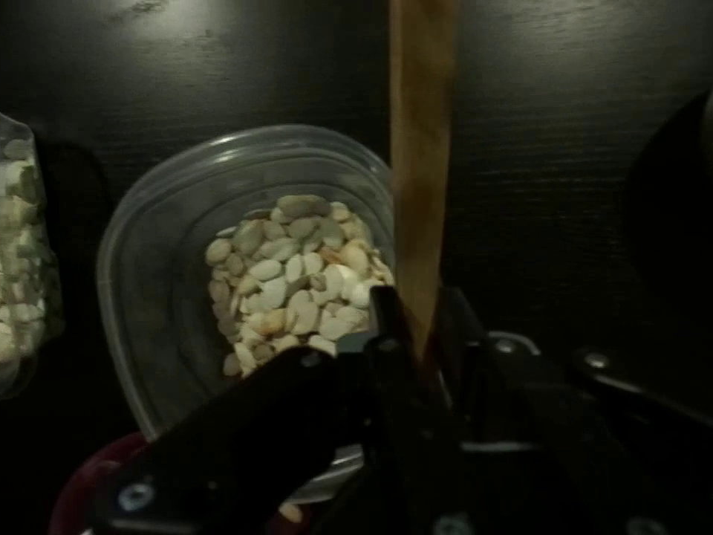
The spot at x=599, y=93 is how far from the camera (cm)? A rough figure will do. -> 31cm.
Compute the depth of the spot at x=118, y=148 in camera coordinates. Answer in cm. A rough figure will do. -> 34cm.
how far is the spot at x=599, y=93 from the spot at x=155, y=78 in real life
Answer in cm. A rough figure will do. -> 26cm.
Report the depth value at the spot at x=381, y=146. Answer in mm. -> 324mm.
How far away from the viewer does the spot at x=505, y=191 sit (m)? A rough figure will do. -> 0.32m.
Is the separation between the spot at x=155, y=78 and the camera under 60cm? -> Yes.
